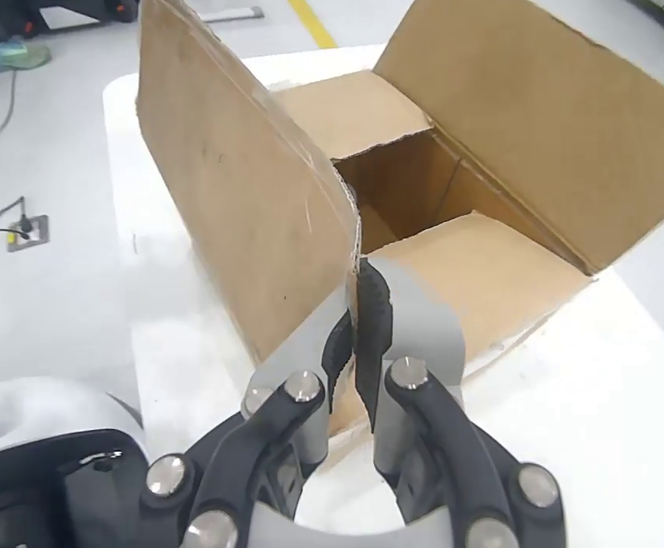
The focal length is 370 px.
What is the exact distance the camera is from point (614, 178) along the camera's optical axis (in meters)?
0.238

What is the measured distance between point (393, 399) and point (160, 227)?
462 millimetres

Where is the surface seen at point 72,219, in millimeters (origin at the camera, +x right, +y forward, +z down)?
(-805, 1198, -169)

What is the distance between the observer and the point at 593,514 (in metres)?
0.317

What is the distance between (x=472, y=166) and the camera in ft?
1.053

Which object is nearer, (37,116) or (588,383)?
(588,383)

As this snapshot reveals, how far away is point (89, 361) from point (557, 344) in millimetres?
1053

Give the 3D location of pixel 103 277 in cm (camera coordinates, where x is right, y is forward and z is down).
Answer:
(-65.0, 109.6, 1.1)

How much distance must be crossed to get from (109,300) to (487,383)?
3.382ft

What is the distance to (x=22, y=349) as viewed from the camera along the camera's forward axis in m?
0.979

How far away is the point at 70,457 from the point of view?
0.608m

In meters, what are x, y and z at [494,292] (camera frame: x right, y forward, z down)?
(0.112, 0.252, 0.013)

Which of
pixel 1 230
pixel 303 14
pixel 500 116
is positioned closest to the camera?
pixel 500 116

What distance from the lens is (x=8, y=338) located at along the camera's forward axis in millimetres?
992

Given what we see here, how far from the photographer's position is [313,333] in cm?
10.5

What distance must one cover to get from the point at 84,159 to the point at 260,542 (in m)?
1.593

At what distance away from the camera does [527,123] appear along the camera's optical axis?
11.11 inches

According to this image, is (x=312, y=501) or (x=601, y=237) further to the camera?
(x=312, y=501)

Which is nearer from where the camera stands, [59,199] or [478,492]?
[478,492]

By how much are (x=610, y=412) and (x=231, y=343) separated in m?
0.418

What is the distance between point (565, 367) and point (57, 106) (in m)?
1.864

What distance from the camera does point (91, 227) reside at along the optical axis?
1184 mm

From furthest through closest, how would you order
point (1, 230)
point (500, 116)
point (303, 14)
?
point (303, 14) → point (1, 230) → point (500, 116)
